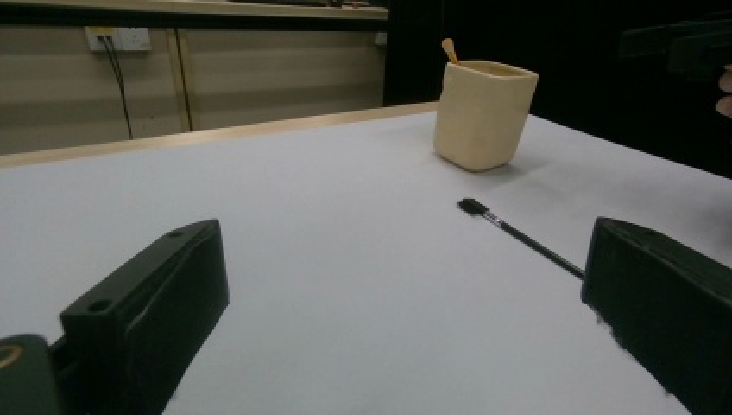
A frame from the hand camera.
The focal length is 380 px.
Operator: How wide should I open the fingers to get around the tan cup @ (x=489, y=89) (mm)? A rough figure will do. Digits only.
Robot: 96
